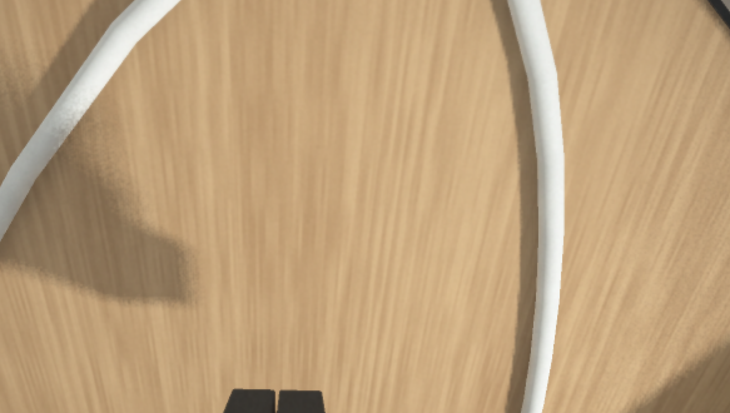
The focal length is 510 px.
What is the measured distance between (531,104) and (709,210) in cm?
5.8

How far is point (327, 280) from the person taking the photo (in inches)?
5.47

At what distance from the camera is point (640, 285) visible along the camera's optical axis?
0.144 m

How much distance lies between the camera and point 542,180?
0.399 ft

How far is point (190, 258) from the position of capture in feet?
0.437

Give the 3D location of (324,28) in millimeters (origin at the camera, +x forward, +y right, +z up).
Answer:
(106, -9, 38)

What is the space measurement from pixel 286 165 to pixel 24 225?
71 millimetres

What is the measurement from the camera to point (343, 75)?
111mm

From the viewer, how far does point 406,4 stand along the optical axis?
0.105 m

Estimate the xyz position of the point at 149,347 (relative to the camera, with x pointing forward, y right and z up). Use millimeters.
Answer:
(148, -65, -42)

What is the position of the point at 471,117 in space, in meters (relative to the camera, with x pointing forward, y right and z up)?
(0.117, 0.024, 0.020)

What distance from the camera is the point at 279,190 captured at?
0.408 feet

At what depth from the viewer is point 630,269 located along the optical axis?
141 millimetres

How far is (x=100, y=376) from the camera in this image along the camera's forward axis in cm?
15.3
